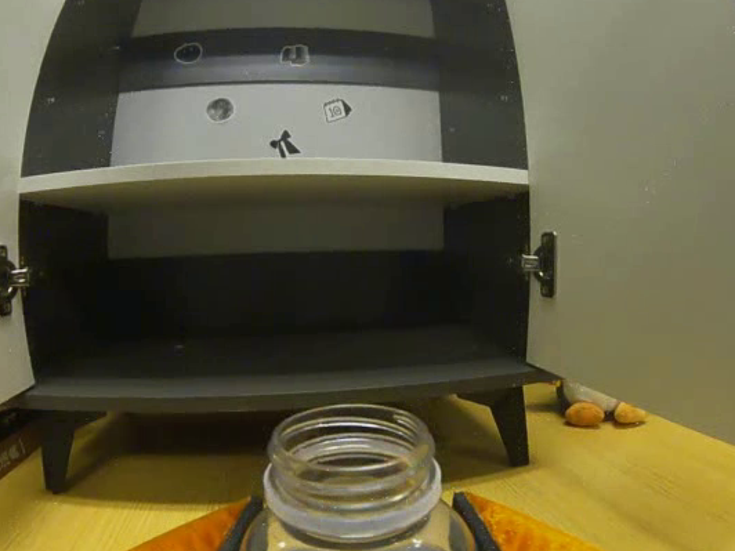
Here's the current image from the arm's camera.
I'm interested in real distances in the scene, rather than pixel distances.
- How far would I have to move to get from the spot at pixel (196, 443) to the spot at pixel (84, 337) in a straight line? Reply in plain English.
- 18.6 cm or so.
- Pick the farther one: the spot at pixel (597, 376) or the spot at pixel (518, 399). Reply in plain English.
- Probably the spot at pixel (518, 399).
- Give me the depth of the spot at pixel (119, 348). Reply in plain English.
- Estimated at 42.9 cm.
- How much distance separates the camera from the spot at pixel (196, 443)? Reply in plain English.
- It's about 43.8 cm away.
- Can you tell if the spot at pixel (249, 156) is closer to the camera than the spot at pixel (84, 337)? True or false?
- false
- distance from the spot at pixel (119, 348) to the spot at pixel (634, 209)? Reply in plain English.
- roughly 50.3 cm
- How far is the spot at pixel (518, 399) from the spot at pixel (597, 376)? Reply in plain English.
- The distance is about 11.1 cm.
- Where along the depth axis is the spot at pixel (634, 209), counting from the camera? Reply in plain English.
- Estimated at 24.2 cm.
